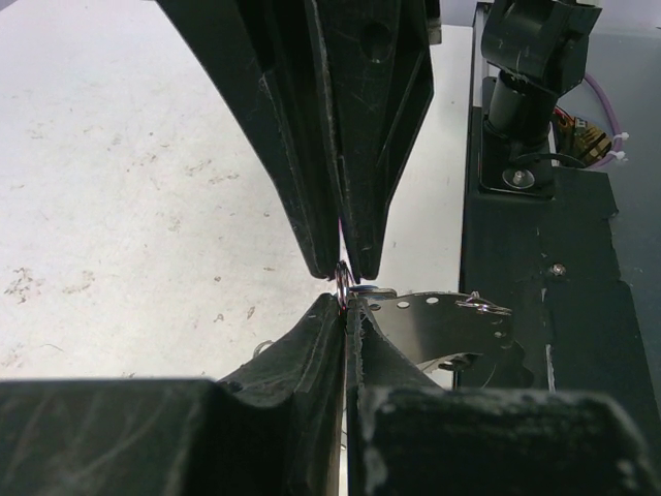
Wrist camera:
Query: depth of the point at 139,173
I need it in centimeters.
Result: 45.7 centimeters from the camera.
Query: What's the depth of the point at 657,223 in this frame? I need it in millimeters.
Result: Roughly 384 millimeters from the viewpoint.
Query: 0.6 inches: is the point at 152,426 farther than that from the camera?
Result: Yes.
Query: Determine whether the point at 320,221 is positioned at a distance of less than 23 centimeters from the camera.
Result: Yes.
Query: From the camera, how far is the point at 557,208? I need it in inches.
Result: Around 15.7 inches.
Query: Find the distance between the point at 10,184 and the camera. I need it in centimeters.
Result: 45.7 centimeters, roughly.
